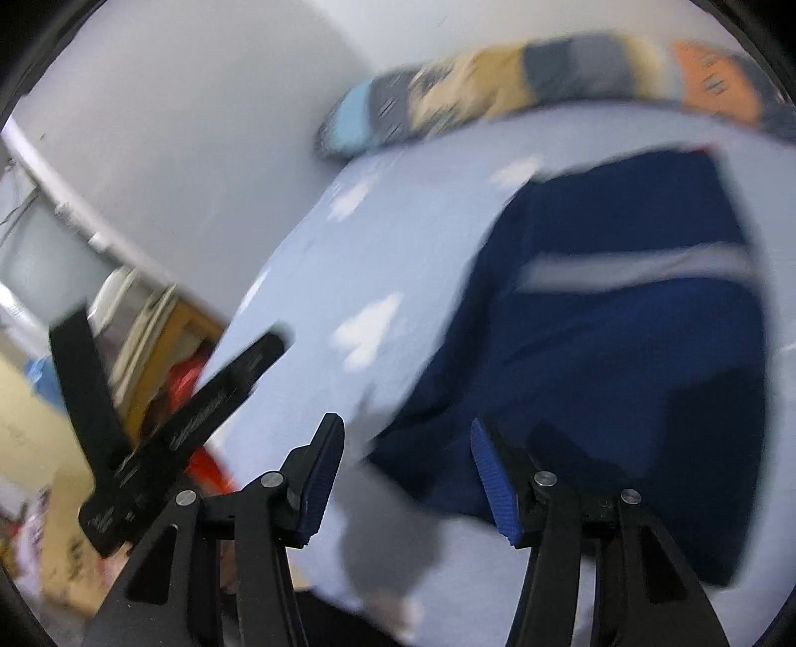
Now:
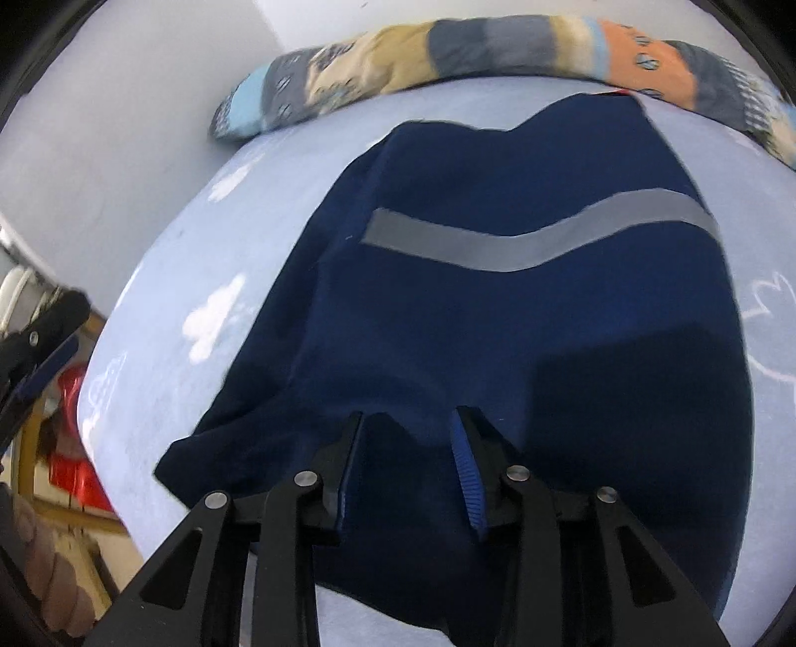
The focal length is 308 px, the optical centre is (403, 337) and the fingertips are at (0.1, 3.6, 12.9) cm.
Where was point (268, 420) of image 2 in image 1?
[461, 421]
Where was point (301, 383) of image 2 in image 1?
[485, 393]
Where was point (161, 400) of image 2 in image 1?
[317, 399]
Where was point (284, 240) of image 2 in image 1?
[430, 266]
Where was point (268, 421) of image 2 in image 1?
[461, 422]
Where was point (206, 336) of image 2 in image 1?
[365, 346]
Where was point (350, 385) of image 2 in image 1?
[523, 397]
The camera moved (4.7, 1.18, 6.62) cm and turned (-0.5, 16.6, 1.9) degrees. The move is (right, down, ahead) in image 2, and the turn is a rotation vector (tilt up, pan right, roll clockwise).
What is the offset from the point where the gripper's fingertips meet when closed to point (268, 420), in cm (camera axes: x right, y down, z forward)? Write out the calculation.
Same point in image 1: (461, 421)
Lens distortion: too large to triangulate
Estimated depth ≈ 14.0 cm
Right of the camera ≈ -6.8 cm
Down from the camera ≈ 4.2 cm
Offset = (right, down, depth) − fingertips = (-6.8, 4.2, 14.0) − (0.1, 3.6, 12.9) = (-6.9, 0.6, 1.1) cm
Would closing now pinch that exact spot? no
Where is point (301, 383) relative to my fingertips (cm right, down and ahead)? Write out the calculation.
Same point in image 1: (485, 393)
Lens distortion: too large to triangulate
Estimated depth ≈ 14.8 cm
Right of the camera ≈ -5.2 cm
Down from the camera ≈ 2.3 cm
Offset = (right, down, depth) − fingertips = (-5.2, 2.3, 14.8) − (0.1, 3.6, 12.9) = (-5.3, -1.3, 1.9) cm
Would closing now pinch that exact spot? no
